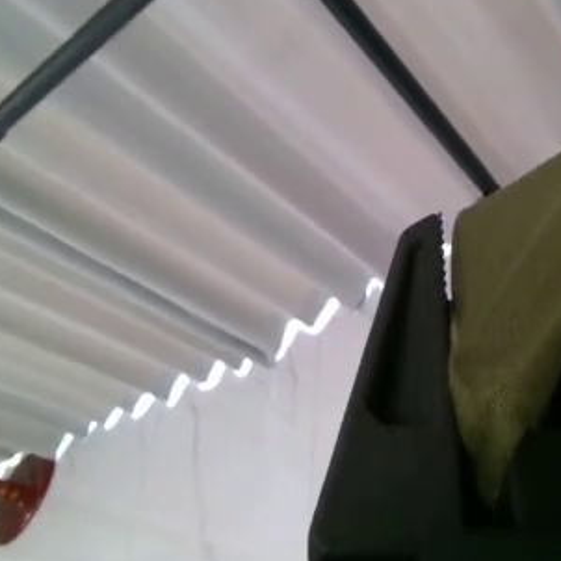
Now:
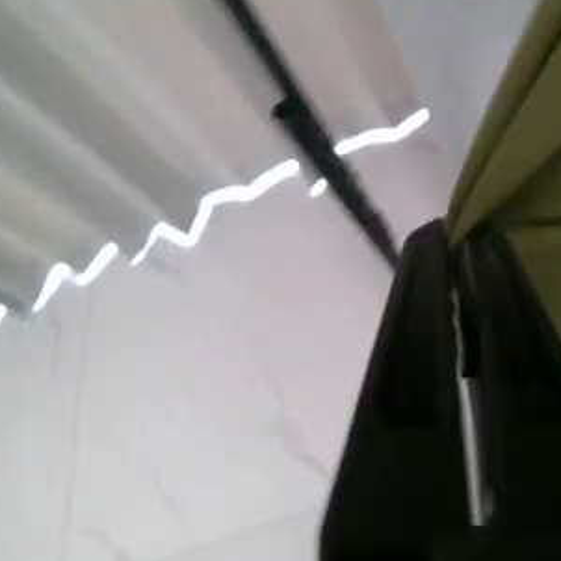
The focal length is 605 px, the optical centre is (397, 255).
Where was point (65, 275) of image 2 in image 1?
[299, 328]
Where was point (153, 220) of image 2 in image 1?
[367, 275]
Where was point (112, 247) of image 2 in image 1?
[334, 301]
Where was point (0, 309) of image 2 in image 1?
[250, 359]
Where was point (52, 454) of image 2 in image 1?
[295, 486]
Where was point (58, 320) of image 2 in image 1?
[295, 369]
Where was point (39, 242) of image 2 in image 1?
[278, 301]
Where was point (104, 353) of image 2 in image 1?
[333, 398]
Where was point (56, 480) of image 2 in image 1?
[299, 509]
